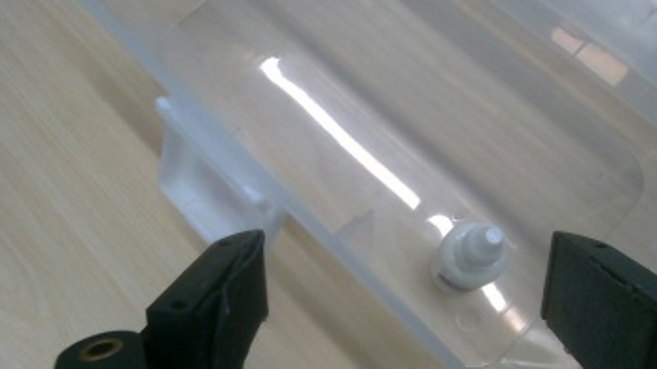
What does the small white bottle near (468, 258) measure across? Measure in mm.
31 mm
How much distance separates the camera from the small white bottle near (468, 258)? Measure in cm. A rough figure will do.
18 cm
